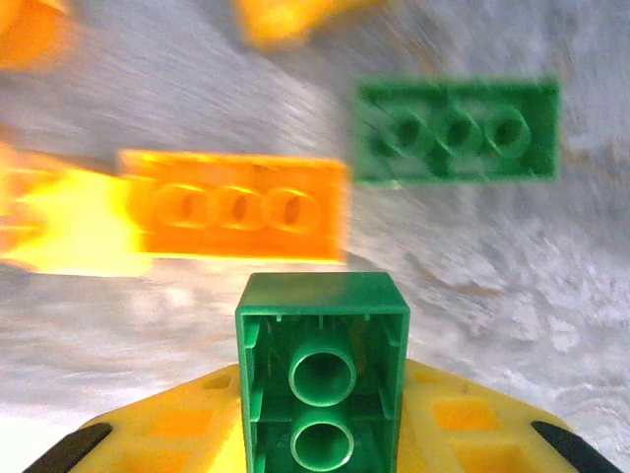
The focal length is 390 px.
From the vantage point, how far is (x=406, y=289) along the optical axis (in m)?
0.147

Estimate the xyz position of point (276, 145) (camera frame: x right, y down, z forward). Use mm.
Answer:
(-14, -32, 136)

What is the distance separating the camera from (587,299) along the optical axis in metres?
0.152

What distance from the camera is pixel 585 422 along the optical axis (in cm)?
16.0

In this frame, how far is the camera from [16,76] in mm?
128

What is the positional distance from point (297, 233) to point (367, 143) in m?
0.035

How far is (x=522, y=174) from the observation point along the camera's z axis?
0.395 feet

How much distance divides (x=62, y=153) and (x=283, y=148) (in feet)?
0.251

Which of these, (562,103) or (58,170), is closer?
(58,170)

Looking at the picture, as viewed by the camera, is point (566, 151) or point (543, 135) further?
point (566, 151)

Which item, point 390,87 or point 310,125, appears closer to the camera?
point 390,87

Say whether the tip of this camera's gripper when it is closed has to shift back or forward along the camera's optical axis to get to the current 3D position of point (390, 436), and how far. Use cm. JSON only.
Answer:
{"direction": "back", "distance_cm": 1.9}

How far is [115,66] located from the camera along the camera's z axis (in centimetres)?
12.9

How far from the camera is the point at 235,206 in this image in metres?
0.118

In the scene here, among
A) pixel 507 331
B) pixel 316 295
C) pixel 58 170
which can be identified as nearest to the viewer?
pixel 316 295

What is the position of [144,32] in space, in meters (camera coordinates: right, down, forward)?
(-0.058, -0.069, 0.128)

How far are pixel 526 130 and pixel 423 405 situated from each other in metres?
0.093

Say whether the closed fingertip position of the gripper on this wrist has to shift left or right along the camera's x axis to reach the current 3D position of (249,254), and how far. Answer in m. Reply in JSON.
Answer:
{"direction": "left", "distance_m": 0.022}

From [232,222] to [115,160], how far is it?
5.2 cm

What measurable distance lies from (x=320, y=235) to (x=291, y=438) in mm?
61

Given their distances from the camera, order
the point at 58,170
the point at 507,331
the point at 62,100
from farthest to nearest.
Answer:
the point at 507,331, the point at 62,100, the point at 58,170

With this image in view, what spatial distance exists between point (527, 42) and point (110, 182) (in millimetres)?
148

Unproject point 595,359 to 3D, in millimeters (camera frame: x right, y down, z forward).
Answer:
(114, 50, 156)

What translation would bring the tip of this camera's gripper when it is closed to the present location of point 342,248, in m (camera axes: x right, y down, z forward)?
(0.008, -0.031, 0.050)

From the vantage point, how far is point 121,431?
62mm

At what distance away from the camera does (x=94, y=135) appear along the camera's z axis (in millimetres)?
132

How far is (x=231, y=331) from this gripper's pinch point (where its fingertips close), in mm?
61
